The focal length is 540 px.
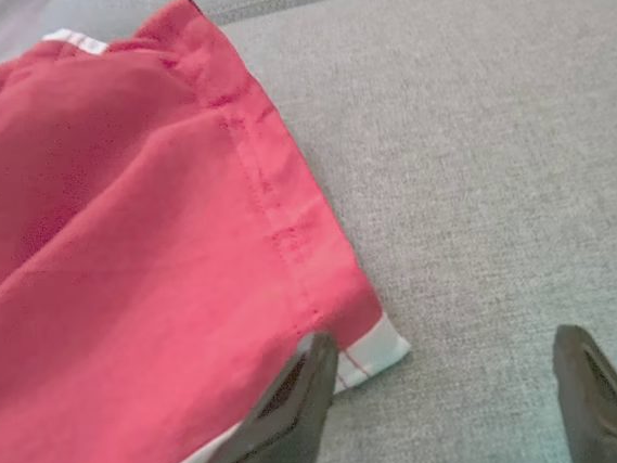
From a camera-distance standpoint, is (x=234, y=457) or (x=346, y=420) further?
(x=346, y=420)

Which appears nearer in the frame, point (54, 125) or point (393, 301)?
point (393, 301)

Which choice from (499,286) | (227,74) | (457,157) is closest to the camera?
(499,286)

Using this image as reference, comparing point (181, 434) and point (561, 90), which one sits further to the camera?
point (561, 90)

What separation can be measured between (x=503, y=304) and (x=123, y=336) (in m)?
0.096

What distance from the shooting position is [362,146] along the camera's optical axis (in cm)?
19.1

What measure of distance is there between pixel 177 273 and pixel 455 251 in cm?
7.5

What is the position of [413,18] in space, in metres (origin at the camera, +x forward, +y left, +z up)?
(0.269, -0.051, 0.102)

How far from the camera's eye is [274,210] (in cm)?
16.2

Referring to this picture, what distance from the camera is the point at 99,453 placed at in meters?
0.126

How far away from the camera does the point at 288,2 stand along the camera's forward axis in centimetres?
51.2

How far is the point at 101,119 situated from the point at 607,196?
0.495ft

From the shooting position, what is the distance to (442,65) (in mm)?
222

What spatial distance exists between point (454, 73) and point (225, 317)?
0.136 meters

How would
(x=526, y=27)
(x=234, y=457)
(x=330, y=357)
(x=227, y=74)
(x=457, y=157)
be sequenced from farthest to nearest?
(x=526, y=27) > (x=227, y=74) > (x=457, y=157) > (x=330, y=357) > (x=234, y=457)

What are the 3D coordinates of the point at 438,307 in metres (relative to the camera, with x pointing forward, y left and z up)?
(0.131, -0.032, -0.019)

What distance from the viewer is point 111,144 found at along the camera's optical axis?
0.182 meters

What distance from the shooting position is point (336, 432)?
0.117 metres

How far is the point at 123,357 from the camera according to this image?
0.467 feet

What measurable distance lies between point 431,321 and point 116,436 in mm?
76

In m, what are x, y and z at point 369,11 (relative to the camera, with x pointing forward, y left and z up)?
(0.299, -0.033, 0.115)

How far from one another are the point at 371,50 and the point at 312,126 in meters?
0.062

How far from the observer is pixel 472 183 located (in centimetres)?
16.1
